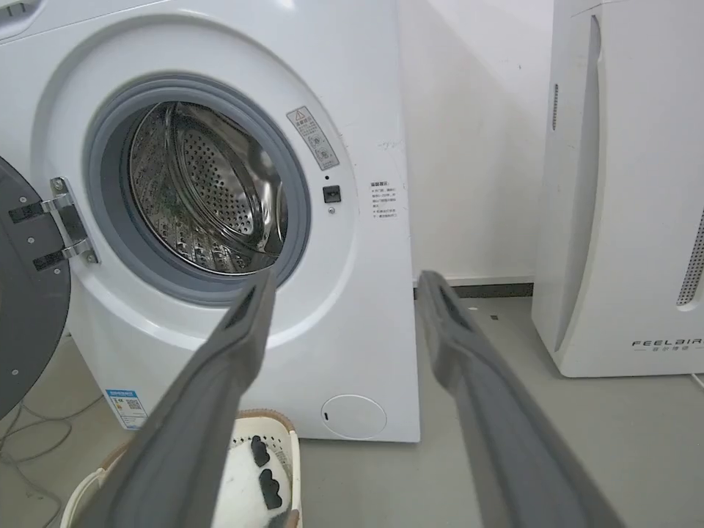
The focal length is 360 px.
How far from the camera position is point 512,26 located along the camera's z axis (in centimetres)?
77.4

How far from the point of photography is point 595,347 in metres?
0.712

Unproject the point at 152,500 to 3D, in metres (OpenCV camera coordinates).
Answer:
(-0.030, 0.036, 0.053)

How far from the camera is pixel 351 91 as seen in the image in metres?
0.403

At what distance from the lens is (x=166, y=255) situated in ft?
2.053

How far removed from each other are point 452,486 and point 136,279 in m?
0.625

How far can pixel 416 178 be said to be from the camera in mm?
938

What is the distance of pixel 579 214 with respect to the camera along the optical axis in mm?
632

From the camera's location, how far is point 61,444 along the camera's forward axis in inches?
29.96

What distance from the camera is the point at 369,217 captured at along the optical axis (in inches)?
18.31

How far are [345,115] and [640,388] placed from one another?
2.580 ft

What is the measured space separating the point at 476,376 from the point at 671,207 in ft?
2.217

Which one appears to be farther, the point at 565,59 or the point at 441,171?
the point at 441,171

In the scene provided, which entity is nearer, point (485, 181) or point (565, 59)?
point (565, 59)

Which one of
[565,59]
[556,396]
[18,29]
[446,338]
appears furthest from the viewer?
[556,396]

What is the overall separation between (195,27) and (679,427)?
0.982 m

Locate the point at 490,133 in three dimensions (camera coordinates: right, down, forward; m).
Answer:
(0.334, -0.314, 0.874)

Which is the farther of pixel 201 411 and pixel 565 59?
pixel 565 59

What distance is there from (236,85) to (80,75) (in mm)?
219

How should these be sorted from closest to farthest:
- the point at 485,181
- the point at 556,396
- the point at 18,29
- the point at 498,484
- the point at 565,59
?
the point at 498,484 → the point at 18,29 → the point at 565,59 → the point at 556,396 → the point at 485,181

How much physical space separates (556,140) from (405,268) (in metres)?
0.423

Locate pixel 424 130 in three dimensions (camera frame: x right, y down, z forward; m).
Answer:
(0.179, -0.328, 0.889)

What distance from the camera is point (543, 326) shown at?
2.761 feet
